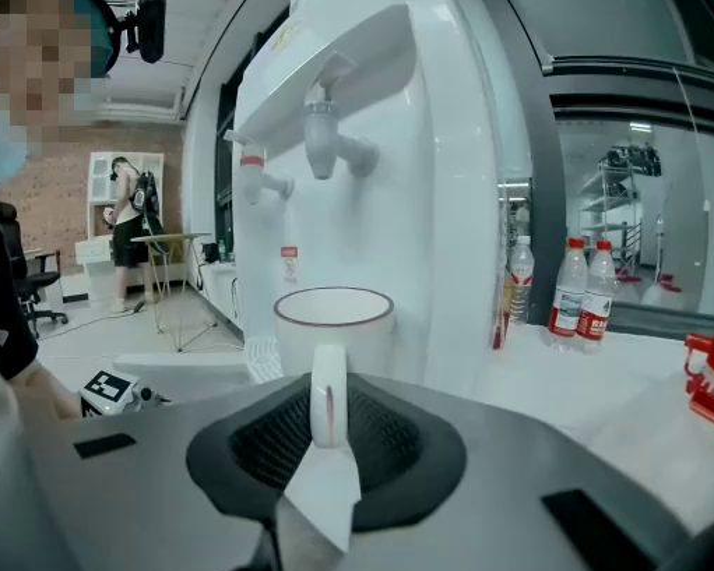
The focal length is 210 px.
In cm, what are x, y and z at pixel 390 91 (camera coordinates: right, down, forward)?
(3.0, -14.7, 12.4)

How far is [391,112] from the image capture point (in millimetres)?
129

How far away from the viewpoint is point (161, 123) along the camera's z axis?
1791 mm

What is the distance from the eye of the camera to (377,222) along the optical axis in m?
0.154

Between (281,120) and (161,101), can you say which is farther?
(161,101)

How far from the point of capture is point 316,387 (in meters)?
0.097

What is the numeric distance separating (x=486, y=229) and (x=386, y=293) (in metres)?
0.082

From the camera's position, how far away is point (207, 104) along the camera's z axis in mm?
1607

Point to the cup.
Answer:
(334,321)

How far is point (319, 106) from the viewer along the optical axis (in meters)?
0.110

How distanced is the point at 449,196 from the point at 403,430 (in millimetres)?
107

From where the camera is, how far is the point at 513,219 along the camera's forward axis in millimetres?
660

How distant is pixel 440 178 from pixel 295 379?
128mm

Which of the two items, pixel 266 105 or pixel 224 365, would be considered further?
pixel 224 365

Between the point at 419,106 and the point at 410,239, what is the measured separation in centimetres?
9.4

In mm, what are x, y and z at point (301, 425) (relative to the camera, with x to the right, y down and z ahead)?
(-25, 67, 88)

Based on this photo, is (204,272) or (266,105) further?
(204,272)

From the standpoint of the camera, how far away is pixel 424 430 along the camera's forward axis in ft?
0.205
